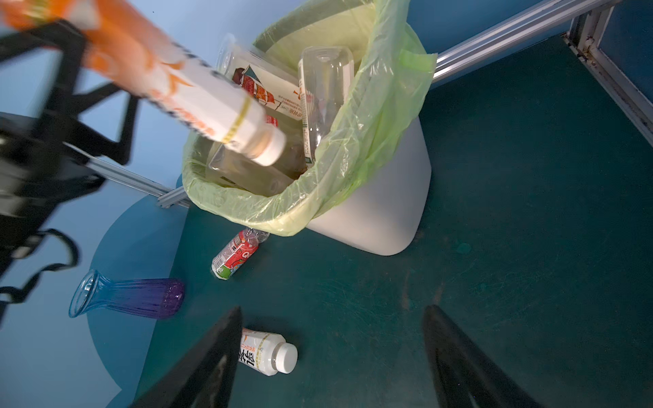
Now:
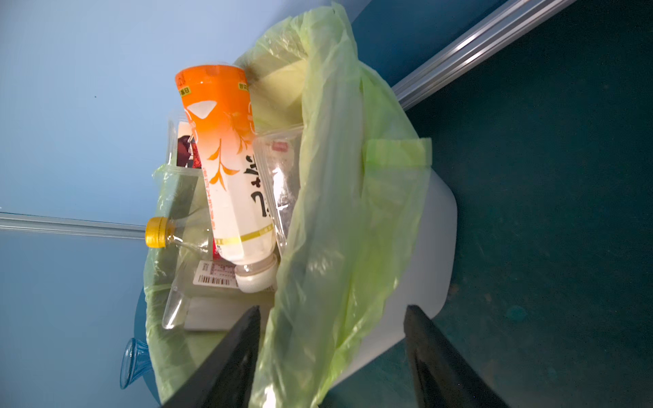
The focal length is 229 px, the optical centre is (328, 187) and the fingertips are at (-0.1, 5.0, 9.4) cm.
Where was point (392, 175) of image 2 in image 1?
[410, 73]
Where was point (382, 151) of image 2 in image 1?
[407, 57]
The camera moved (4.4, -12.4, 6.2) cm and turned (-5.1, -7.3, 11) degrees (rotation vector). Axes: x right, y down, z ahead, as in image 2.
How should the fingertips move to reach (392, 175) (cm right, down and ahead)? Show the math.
Same point in image 1: (410, 73)
Lens distortion: small
Corrected for the turn = (410, 73) rotated by (5.1, 7.3, -11) degrees = (422, 21)
Shift in y = 21 - 175 = -154 px
Pixels from centre = 21 - 187 = -166 px
Depth = (focal length * move down - pixels from centre * move ahead) / shift = (229 * (-12.4) - (-166) * 6.2) / (-154) = (-2839.6 - (-1029.2)) / (-154) = -1810.4 / (-154) = 11.8 cm
Right of the camera = (x - centre x) * depth / focal length = (392 - 328) * 11.8 / 229 = 3.3 cm
Down from the camera = (y - centre y) * depth / focal length = (175 - 187) * 11.8 / 229 = -0.6 cm
Offset = (right, down, depth) - fingertips = (3.3, -0.6, 11.8) - (-0.1, 5.0, 9.4) = (3.4, -5.6, 2.4) cm
Between the fingers? no
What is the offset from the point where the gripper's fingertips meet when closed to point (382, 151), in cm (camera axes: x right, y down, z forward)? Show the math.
Same point in image 1: (407, 57)
Lens distortion: small, but non-square pixels can throw off triangulation
Depth by eye ≈ 12.5 cm
Right of the camera = (x - centre x) * depth / focal length = (382 - 328) * 12.5 / 229 = 2.9 cm
Down from the camera = (y - centre y) * depth / focal length = (151 - 187) * 12.5 / 229 = -2.0 cm
Offset = (right, down, depth) - fingertips = (2.9, -2.0, 12.5) - (-0.1, 5.0, 9.4) = (3.0, -7.0, 3.1) cm
Between the fingers? no
